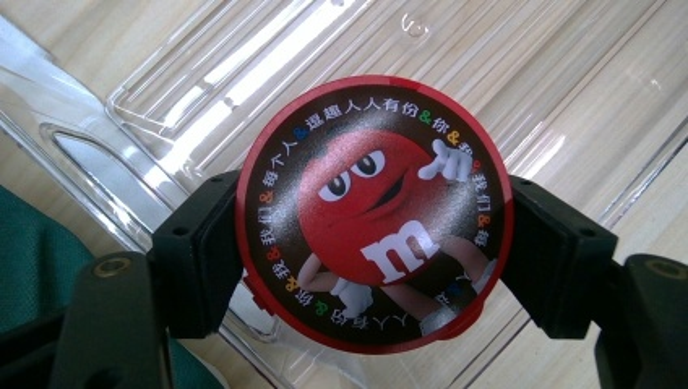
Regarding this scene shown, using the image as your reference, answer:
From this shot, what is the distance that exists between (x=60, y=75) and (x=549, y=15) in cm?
23.0

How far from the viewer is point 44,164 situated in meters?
0.154

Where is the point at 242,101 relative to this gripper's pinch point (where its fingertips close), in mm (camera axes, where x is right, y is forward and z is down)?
(-56, 49, -45)

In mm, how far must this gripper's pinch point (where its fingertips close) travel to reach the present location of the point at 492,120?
90

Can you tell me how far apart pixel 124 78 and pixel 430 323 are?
0.540 feet

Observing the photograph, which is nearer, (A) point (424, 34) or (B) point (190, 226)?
(B) point (190, 226)

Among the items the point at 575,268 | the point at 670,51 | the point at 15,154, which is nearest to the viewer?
the point at 575,268

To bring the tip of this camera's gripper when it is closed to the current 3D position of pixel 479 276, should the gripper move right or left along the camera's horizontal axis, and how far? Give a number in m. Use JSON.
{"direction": "right", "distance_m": 0.022}

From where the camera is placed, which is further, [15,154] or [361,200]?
[15,154]

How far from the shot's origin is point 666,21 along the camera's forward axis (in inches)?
6.88

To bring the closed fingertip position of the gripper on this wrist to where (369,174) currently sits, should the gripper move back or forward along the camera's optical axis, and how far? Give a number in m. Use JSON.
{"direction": "back", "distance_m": 0.030}

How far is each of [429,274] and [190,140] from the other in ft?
0.411

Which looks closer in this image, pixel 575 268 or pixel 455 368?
pixel 575 268

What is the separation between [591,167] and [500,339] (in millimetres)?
93

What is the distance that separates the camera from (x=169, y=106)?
0.159 metres

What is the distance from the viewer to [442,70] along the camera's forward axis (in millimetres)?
167

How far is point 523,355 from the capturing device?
16.3 cm

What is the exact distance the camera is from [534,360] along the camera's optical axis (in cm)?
16.3

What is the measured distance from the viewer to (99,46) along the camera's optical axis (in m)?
0.159

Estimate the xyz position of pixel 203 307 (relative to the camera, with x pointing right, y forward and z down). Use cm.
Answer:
(-2.9, 7.3, 2.3)

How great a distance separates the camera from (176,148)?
0.158 metres

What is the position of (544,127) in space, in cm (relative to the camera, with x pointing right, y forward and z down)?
(9.6, 16.9, -3.3)

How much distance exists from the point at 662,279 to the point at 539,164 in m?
0.113

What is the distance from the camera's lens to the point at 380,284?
8.1cm

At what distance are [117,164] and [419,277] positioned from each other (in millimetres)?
143

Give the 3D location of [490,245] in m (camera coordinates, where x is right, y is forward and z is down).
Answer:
(0.035, 0.083, 0.012)

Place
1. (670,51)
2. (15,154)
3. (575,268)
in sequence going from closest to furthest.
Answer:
(575,268) → (15,154) → (670,51)
